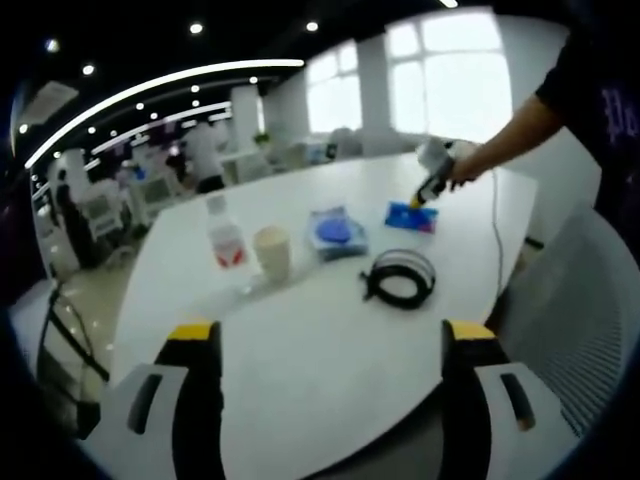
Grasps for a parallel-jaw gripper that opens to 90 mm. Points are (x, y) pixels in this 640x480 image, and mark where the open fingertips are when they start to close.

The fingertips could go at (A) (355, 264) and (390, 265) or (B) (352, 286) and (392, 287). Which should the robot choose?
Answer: B

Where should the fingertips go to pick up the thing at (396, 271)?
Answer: [[378, 310], [389, 287]]

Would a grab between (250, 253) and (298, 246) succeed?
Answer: Yes

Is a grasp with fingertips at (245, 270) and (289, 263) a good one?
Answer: No

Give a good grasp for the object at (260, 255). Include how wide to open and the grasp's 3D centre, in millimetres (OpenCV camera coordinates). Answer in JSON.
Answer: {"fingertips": [[250, 255], [295, 244]], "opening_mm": 85, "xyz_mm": [-99, 28, 375]}

